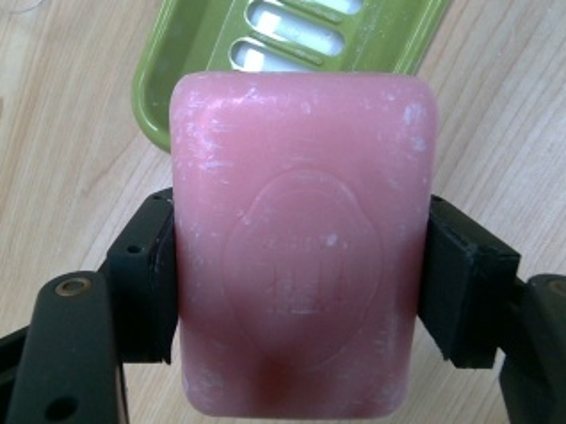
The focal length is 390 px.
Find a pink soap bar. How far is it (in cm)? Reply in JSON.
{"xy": [303, 146], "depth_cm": 7.6}
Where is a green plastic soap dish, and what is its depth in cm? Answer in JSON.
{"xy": [257, 34], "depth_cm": 16.1}
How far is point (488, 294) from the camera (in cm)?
7.2
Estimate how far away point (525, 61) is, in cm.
15.8
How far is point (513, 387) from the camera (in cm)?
7.0
